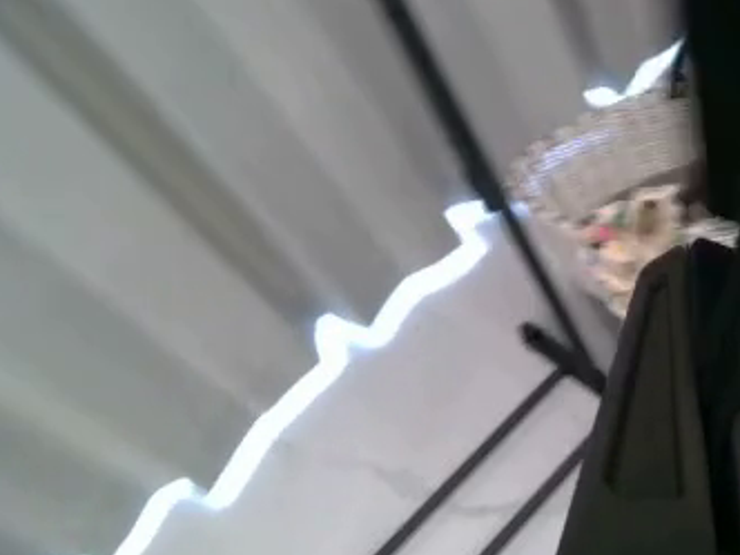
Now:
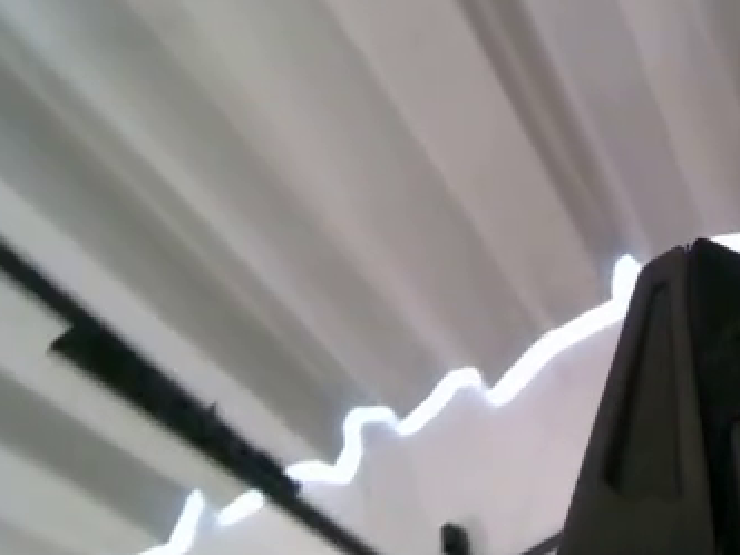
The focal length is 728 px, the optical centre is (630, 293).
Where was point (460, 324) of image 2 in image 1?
[156, 439]
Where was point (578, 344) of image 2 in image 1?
[300, 417]
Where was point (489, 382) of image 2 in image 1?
[204, 488]
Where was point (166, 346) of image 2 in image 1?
out of view
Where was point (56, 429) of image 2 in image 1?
out of view
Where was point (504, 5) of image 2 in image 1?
[104, 81]
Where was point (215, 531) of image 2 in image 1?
out of view
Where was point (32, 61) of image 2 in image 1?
out of view
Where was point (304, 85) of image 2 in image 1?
out of view
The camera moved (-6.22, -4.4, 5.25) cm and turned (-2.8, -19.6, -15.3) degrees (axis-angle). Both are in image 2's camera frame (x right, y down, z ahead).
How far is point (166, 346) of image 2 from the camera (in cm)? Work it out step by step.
Same point in image 1: out of view, so can't triangulate
Depth by eye: about 112.2 cm
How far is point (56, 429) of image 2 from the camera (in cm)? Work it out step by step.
Same point in image 1: out of view, so can't triangulate
Depth by eye: about 114.5 cm
